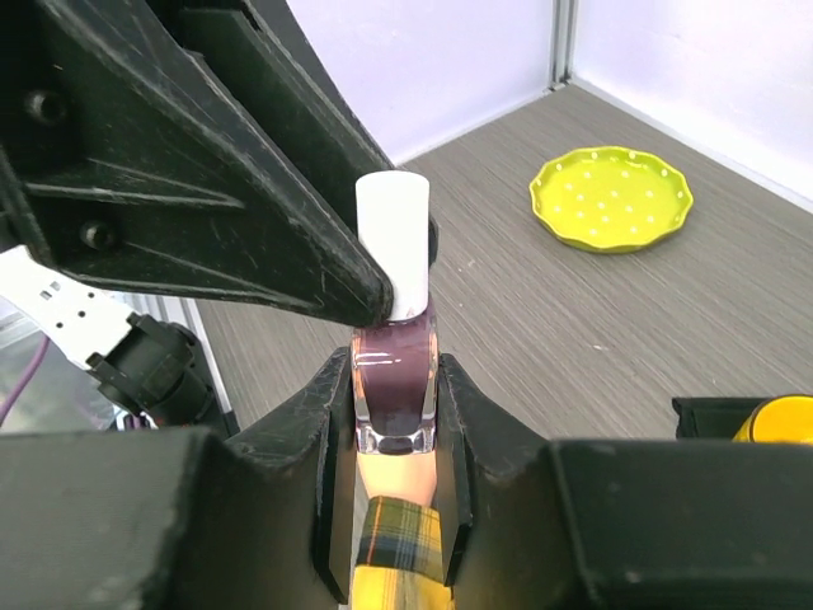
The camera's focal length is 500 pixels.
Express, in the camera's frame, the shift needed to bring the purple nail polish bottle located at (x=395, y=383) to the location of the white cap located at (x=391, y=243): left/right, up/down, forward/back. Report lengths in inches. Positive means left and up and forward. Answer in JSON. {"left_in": 0.0, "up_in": 1.2, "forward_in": -0.2}
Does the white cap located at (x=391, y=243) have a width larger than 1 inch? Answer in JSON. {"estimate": false}
